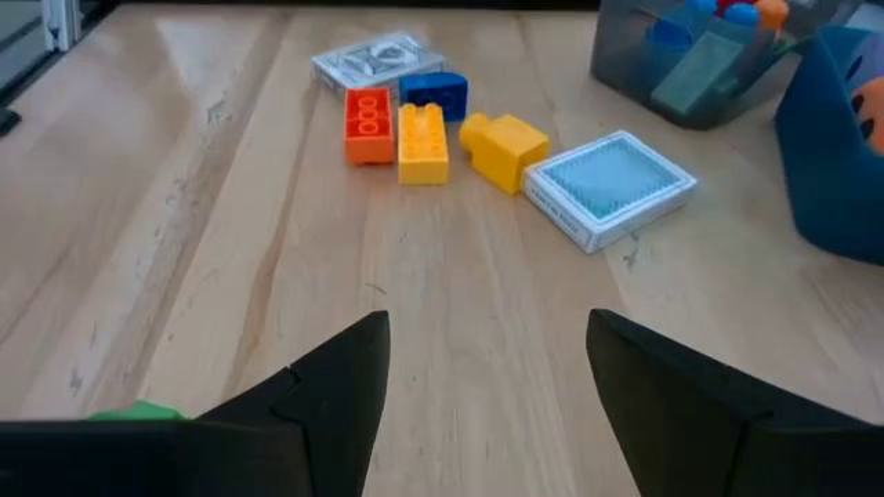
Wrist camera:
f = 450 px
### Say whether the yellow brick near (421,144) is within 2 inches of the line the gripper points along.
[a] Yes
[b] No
[a]

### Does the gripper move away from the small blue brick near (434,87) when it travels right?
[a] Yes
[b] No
[a]

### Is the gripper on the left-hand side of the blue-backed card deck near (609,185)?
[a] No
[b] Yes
[b]

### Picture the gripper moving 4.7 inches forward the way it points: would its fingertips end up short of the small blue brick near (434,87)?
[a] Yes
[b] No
[a]

